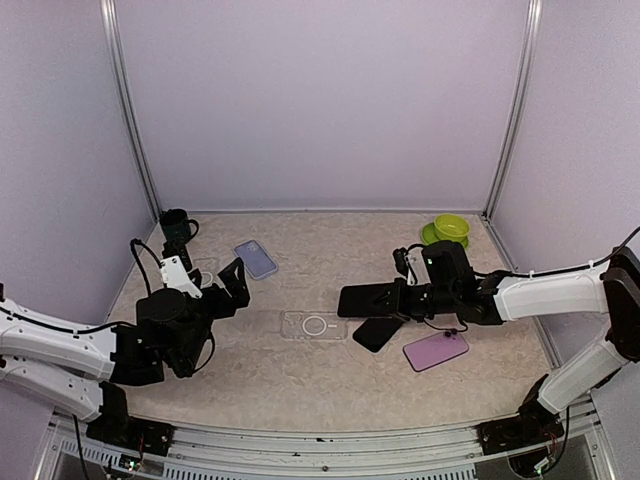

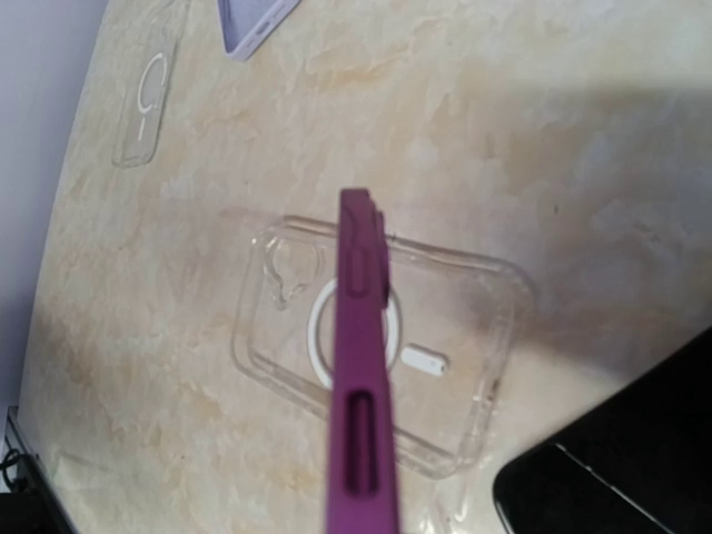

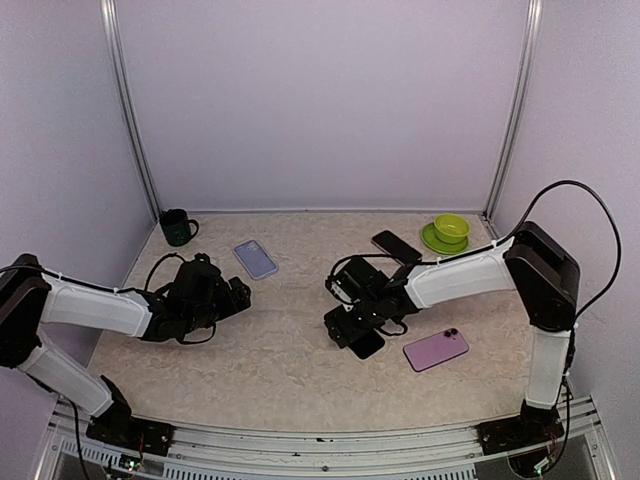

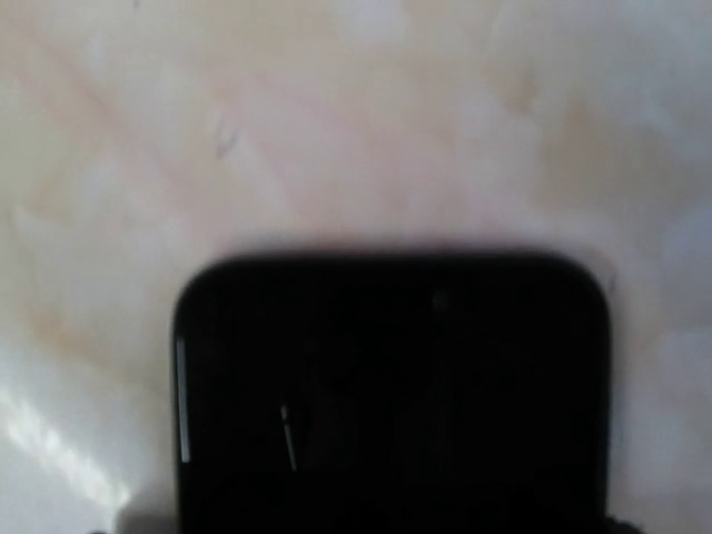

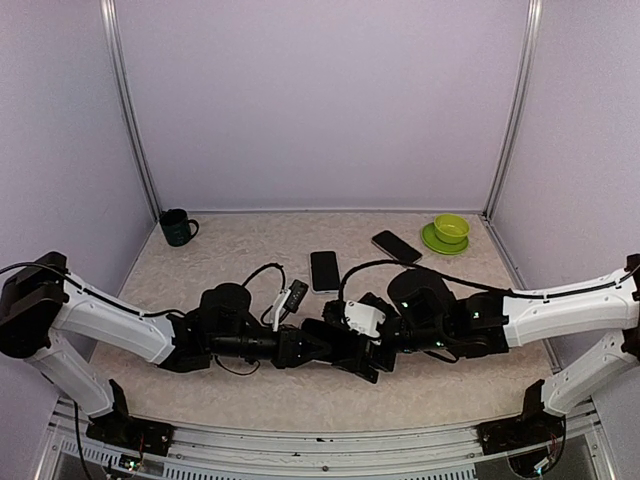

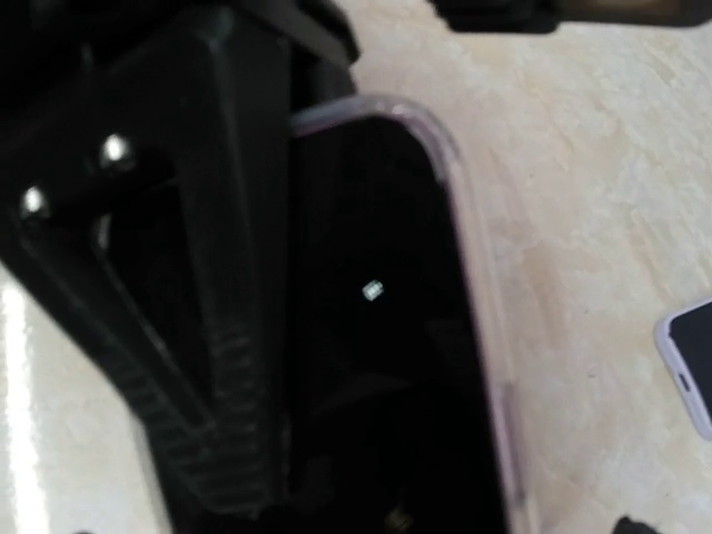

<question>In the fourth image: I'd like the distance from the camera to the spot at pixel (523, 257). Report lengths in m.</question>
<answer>I'd say 0.093 m.</answer>
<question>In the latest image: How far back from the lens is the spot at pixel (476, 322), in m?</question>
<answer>I'd say 0.078 m.</answer>
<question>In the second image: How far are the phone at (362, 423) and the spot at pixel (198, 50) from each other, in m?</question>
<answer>~0.409 m</answer>
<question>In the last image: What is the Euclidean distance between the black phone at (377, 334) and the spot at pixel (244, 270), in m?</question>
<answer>About 0.022 m, straight-line.</answer>
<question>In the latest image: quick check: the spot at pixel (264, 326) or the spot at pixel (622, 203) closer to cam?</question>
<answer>The closer one is the spot at pixel (264, 326).</answer>
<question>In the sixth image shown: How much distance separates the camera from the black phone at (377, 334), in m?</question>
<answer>Maybe 0.084 m.</answer>
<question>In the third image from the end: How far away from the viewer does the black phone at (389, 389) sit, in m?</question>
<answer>0.088 m or so.</answer>
